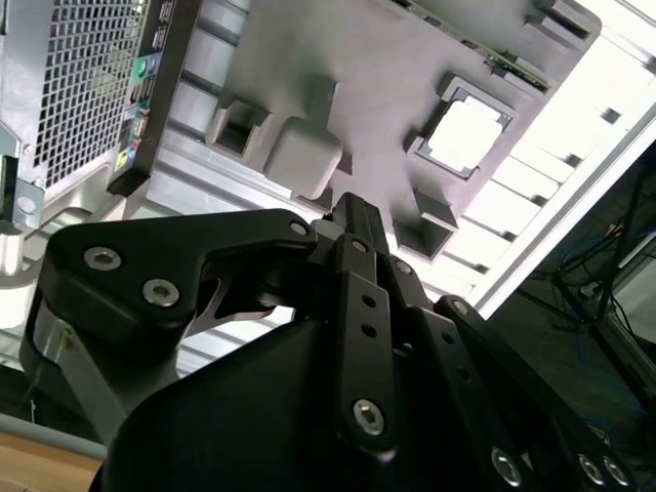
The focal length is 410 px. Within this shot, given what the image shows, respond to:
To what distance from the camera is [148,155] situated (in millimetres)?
318

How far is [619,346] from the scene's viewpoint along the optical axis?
1.014 metres

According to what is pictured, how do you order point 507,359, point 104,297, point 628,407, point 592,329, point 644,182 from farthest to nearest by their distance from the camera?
1. point 628,407
2. point 644,182
3. point 592,329
4. point 507,359
5. point 104,297

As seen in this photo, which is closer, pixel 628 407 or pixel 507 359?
pixel 507 359

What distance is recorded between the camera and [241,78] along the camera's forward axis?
29.7 centimetres

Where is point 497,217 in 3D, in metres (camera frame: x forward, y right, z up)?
(0.353, 0.149, 0.022)

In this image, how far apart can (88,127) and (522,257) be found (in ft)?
1.164

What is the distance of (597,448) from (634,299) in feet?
4.833

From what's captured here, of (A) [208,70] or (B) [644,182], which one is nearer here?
(A) [208,70]

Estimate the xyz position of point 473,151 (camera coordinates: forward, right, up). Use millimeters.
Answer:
(301, 109, 68)

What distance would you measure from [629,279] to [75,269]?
4.885 ft

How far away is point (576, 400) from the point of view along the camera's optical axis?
1.624 m

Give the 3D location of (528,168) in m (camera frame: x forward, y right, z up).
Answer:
(0.329, 0.164, 0.060)

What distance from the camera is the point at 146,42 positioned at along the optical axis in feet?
0.813

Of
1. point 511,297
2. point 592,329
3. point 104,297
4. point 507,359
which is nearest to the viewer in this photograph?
point 104,297

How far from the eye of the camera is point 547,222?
0.353 meters

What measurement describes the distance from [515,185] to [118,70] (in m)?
0.300

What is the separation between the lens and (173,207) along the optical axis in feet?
1.186

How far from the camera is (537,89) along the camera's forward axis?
269 millimetres

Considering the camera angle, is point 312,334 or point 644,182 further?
point 644,182

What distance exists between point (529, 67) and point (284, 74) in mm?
166

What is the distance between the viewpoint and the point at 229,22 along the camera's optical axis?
283 mm

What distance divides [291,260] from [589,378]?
1.851 meters
